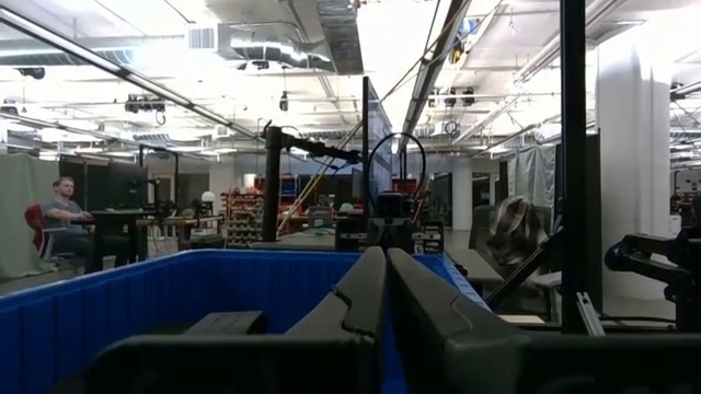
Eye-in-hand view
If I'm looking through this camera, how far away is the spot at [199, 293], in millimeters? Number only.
612

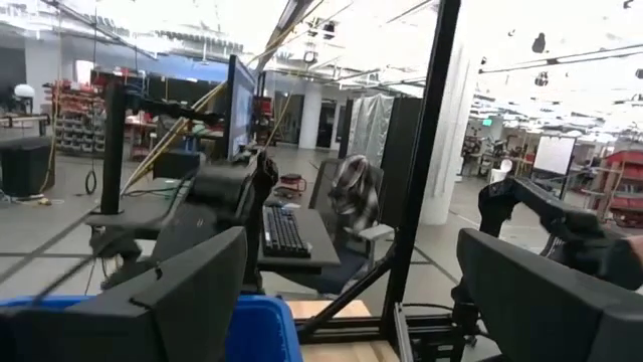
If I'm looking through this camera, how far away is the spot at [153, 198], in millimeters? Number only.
1190

